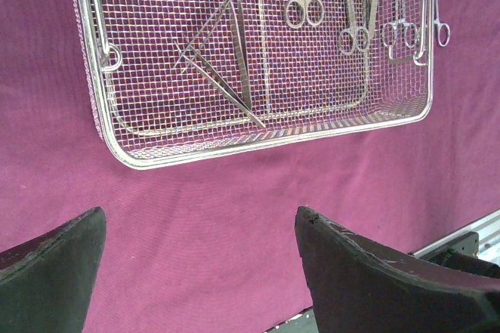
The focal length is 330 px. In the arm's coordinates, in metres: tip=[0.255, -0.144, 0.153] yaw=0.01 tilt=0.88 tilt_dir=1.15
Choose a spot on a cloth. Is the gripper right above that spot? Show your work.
Cloth: pixel (0, 164)
Spot straight below the gripper: (126, 181)
Gap right in the picture ≈ -0.092 m
Gap up in the picture ≈ 0.018 m
Picture right, in the arm's axes = (cos(yaw), sin(yaw)) = (cos(0.01), sin(0.01)) = (1.000, 0.010)
Picture up, in the arm's axes = (-sin(yaw), cos(yaw)) = (-0.010, 1.000)
Move = gap right · picture right + gap up · picture up = -0.092 · (1.000, 0.010) + 0.018 · (-0.010, 1.000) = (-0.092, 0.017) m
Goal = tip + move = (0.255, -0.144) + (-0.092, 0.017) = (0.163, -0.127) m
Distance to move = √((-0.092)² + 0.017²) = 0.094 m
Lined up (within 0.02 m)? 0.094 ≥ 0.02, so no
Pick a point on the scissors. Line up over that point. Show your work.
Scissors: pixel (353, 29)
Spot straight below the gripper: (126, 181)
Gap right in the picture ≈ 0.262 m
Gap up in the picture ≈ 0.158 m
Picture right, in the arm's axes = (cos(yaw), sin(yaw)) = (cos(0.01), sin(0.01)) = (1.000, 0.010)
Picture up, in the arm's axes = (-sin(yaw), cos(yaw)) = (-0.010, 1.000)
Move = gap right · picture right + gap up · picture up = 0.262 · (1.000, 0.010) + 0.158 · (-0.010, 1.000) = (0.260, 0.161) m
Goal = tip + move = (0.255, -0.144) + (0.260, 0.161) = (0.515, 0.017) m
Distance to move = √(0.260² + 0.161²) = 0.306 m
Lined up already (within 0.02 m)? 0.306 ≥ 0.02, so no
